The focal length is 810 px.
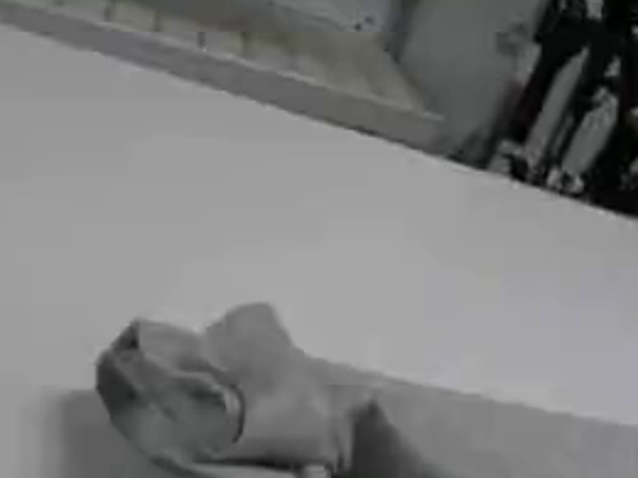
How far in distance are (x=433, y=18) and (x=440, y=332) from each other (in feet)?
3.034

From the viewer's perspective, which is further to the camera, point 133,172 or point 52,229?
point 133,172

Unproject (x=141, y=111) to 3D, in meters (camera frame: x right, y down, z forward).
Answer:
(-0.115, -0.081, 0.520)

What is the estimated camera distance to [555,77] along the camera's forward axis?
121.2 cm

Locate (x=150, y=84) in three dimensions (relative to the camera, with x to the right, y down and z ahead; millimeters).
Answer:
(-119, -108, 574)

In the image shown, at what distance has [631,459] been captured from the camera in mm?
331

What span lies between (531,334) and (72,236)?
0.234 m

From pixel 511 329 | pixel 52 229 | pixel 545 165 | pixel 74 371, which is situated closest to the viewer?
pixel 74 371

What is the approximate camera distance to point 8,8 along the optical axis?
2.937 feet

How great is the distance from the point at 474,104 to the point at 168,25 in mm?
389

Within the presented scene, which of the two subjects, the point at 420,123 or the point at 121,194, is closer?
the point at 121,194

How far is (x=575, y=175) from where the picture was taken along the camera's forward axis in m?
1.187

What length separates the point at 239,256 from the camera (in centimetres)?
39.2

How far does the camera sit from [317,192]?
50.2cm

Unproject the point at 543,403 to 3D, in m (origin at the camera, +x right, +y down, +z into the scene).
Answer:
(0.099, 0.073, 0.362)

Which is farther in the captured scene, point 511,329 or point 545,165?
point 545,165

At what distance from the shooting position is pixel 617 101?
3.625 feet

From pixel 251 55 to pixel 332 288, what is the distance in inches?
27.22

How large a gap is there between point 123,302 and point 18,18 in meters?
0.684

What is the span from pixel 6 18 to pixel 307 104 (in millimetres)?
356

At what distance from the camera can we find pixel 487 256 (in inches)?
19.68

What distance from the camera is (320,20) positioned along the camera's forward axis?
1.303 metres

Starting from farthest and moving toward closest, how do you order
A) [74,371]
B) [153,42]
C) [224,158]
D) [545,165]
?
[545,165] > [153,42] > [224,158] > [74,371]
